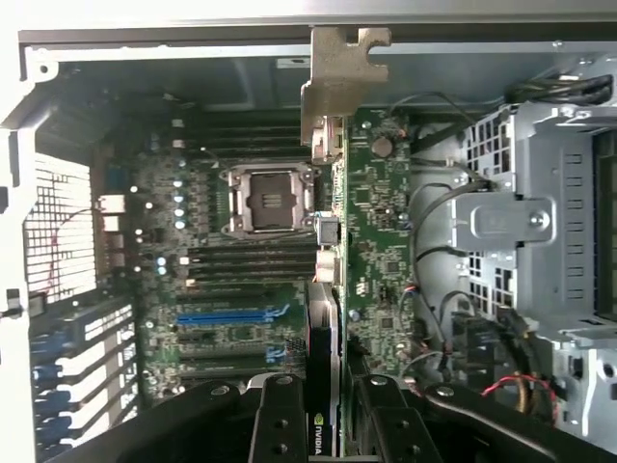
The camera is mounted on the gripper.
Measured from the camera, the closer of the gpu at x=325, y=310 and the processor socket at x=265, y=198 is the gpu.
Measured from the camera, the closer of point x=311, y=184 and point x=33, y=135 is point x=33, y=135.
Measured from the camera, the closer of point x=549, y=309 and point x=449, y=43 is point x=449, y=43.
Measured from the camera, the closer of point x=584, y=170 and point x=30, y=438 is point x=30, y=438.
